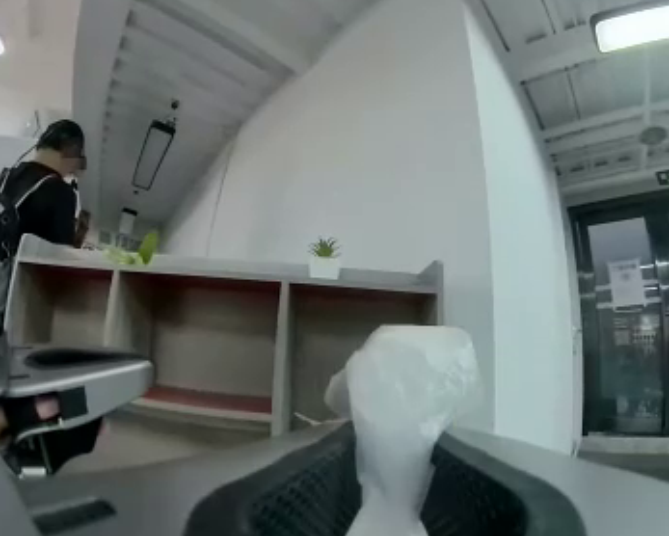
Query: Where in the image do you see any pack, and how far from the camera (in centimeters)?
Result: (400, 438), 9.2 cm
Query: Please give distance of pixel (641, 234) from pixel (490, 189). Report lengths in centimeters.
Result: 295.5 cm.
